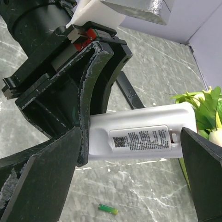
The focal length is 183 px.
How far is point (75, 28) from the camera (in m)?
0.126
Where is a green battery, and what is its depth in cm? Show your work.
Pixel: (107, 209)
Opposite edges: (98, 205), (118, 212)
Apparent size = √((118 - 98)² + (212 - 205)²) = 21 px
Actual size ≈ 4.4 cm
Depth = focal length × actual size / apparent size = 183 × 4.4 / 21 = 38.3 cm
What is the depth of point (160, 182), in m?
0.476
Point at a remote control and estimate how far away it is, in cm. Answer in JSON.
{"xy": [142, 136], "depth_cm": 16.1}
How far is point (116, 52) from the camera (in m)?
0.171
